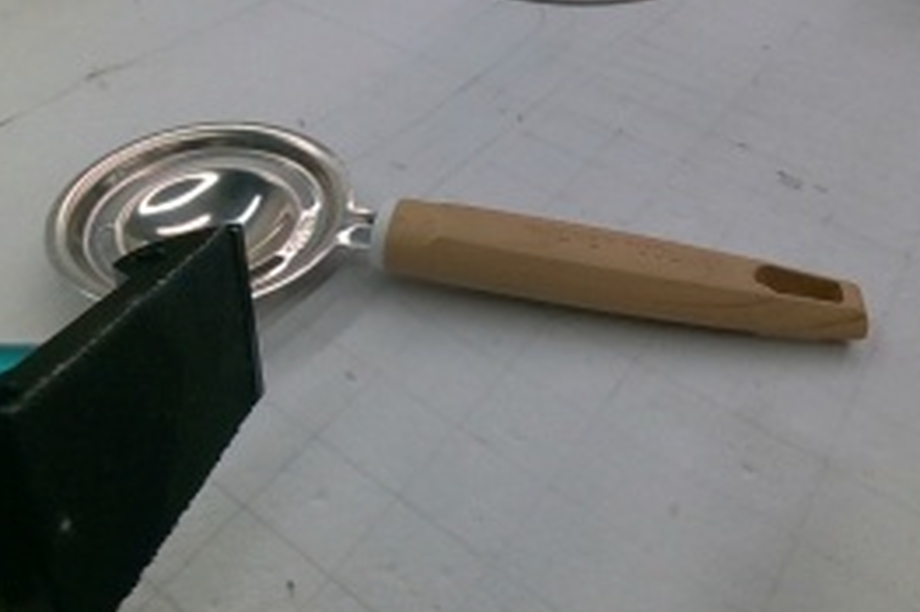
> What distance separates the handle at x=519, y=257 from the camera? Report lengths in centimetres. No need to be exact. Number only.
18
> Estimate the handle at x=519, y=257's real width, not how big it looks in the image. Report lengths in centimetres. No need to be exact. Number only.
2
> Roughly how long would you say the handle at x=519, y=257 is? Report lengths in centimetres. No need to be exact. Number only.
12
